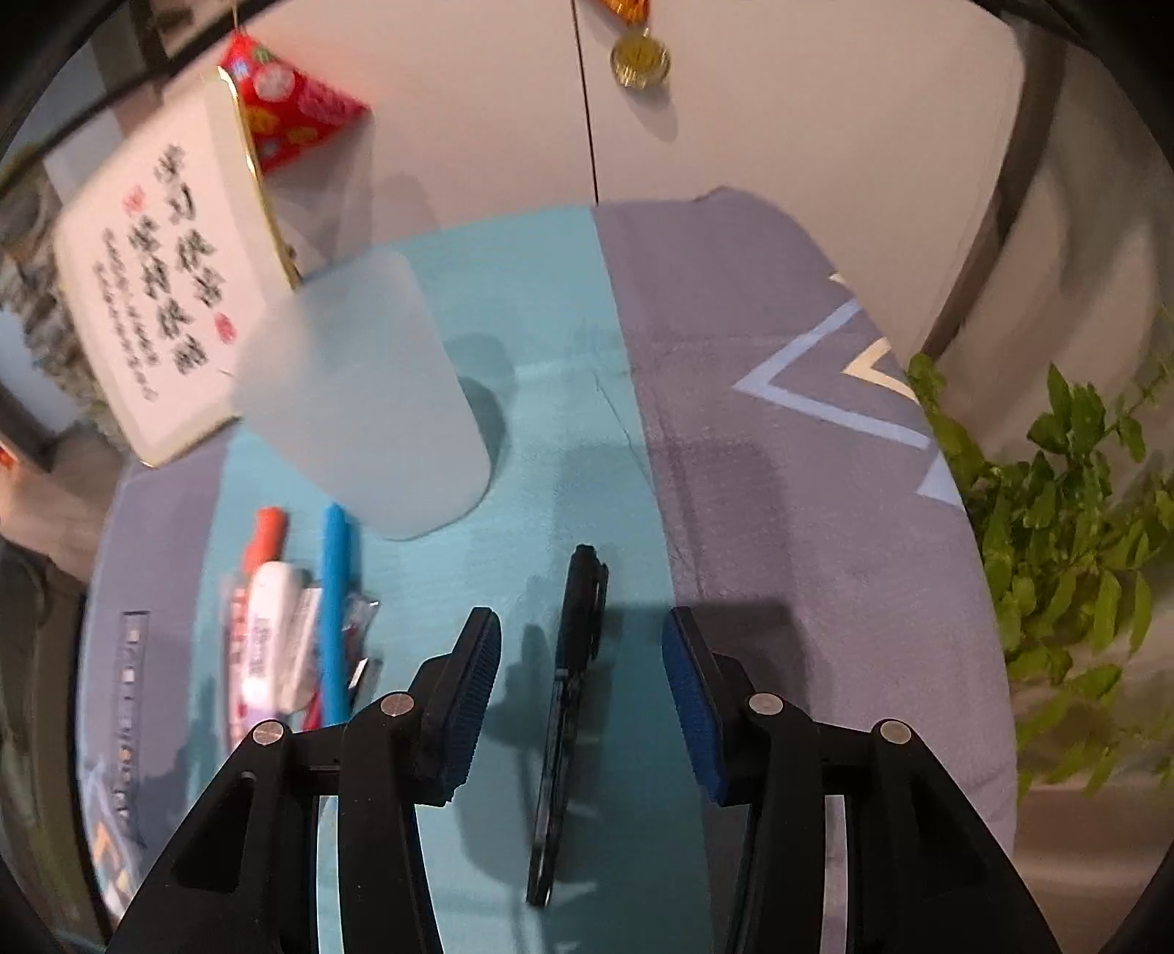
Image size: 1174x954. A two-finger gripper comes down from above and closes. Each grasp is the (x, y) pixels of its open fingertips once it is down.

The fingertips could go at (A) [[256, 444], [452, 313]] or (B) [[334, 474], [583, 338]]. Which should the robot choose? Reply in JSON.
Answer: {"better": "A", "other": "finger_hits_object"}

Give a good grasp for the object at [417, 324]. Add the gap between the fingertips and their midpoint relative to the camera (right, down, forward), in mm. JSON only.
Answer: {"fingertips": [[258, 462], [453, 307]], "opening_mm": 90, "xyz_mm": [-81, -42, 139]}

